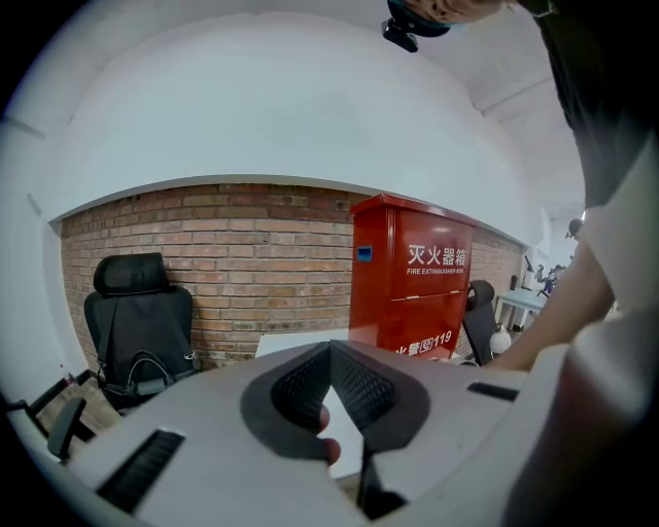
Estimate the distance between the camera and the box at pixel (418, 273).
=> Approximately 33 centimetres
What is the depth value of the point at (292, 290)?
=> Approximately 71 centimetres
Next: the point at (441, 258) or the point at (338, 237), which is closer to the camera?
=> The point at (441, 258)
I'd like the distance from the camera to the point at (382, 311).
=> Approximately 31 centimetres
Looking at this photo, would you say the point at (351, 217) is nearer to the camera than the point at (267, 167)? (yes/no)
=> No
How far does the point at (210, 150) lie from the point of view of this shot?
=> Approximately 43 centimetres
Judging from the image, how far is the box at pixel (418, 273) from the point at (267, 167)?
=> Approximately 60 centimetres
